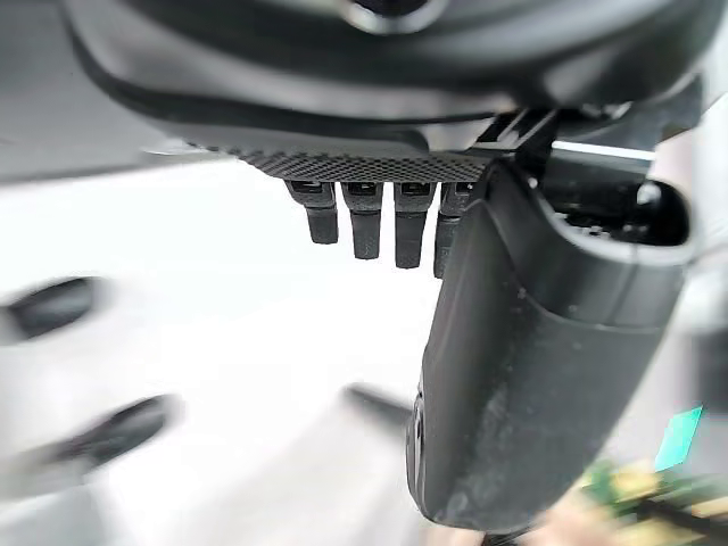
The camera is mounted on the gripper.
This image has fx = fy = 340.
**Please tell me whether the spot at [5, 294] or the spot at [449, 164] is farther from the camera.**
The spot at [5, 294]

**Please tell me whether the spot at [473, 345] or the spot at [374, 191] is farther from the camera.**
The spot at [374, 191]

**Please tell me whether the spot at [164, 420] or the spot at [564, 490] is farther from the camera.**
The spot at [164, 420]

**distance from camera to the spot at [473, 206]?**
2.5 inches

**Between the spot at [564, 490] and the spot at [449, 164], what's the distance?**
2.9 inches

**How far apart are the spot at [164, 420] and the spot at [473, 345] in real space, point to point?**
25.5 inches

